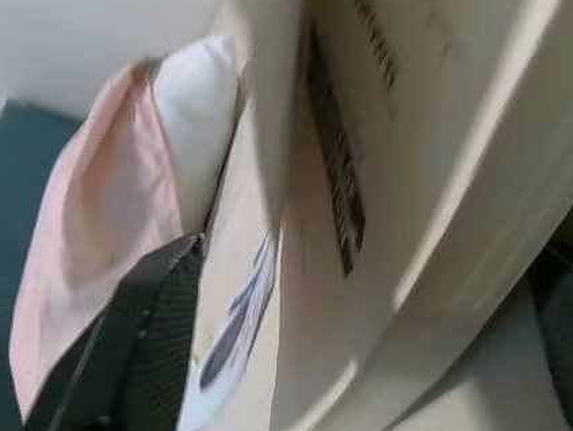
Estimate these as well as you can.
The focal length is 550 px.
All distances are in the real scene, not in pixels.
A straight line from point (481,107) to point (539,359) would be 5.0 cm long.
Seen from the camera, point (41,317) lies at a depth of 44.5 cm.
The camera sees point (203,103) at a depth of 50.5 cm.
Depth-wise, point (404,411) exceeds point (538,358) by 2.1 cm.
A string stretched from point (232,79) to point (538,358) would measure 45.5 cm.
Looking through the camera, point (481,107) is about 6.2 cm away.
